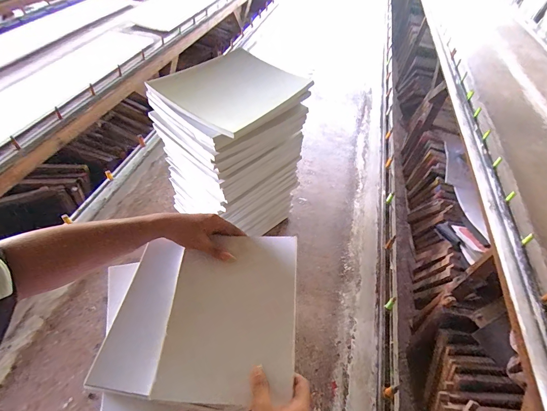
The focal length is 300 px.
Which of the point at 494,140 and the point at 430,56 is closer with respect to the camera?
the point at 494,140

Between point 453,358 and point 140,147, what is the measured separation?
1.387 meters

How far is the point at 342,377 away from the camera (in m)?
0.650

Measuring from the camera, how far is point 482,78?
1499mm

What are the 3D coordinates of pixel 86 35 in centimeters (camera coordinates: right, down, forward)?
(-86.4, -78.7, 137.4)

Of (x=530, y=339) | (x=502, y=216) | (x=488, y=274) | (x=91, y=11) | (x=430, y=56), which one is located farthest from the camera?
(x=430, y=56)

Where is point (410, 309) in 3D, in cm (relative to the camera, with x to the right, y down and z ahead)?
(68.9, 52.3, 149.5)

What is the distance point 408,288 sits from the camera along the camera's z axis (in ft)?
5.288

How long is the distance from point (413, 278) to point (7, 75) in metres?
1.996

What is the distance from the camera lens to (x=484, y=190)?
1.053m

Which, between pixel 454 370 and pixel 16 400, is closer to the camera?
pixel 16 400

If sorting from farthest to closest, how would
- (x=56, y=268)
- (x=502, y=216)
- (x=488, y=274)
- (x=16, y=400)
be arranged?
1. (x=488, y=274)
2. (x=502, y=216)
3. (x=16, y=400)
4. (x=56, y=268)

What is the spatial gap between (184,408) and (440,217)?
1536mm

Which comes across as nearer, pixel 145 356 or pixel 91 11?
pixel 145 356

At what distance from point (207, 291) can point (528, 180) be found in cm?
121.2

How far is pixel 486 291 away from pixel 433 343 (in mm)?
310

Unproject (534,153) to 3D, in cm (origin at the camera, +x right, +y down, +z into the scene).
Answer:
(104.0, -20.5, 118.2)

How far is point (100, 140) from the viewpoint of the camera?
1.750m

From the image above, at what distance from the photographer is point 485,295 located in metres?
1.159

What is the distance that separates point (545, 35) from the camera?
194.3 cm

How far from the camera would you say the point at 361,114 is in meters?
1.308

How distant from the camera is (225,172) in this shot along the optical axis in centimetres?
59.6

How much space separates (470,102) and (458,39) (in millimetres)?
677
